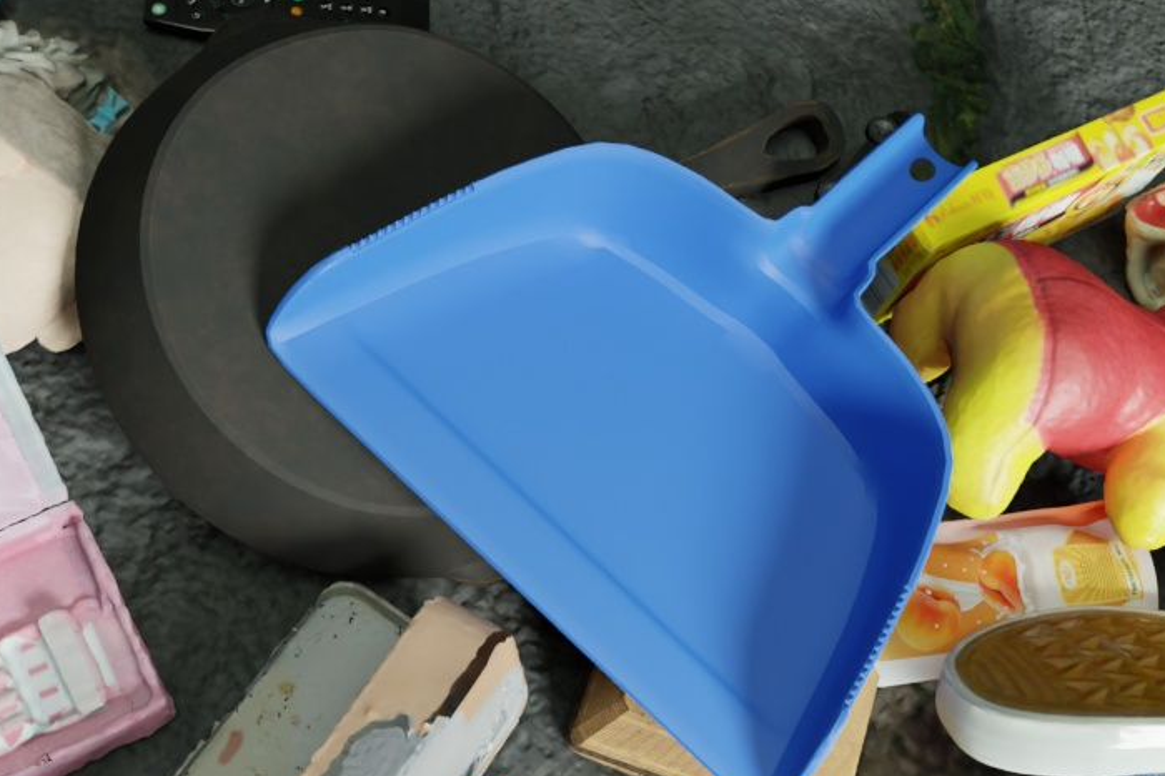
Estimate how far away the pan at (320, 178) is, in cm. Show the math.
Endpoints: (325, 21), (325, 572)
Physical size ≈ 22.5 cm
Size in pixels = 572 - 21 = 551 px
Focal length ≈ 1530 px
Depth = focal length × physical size / size in pixels = 1530 × 22.5 / 551 = 62.5 cm
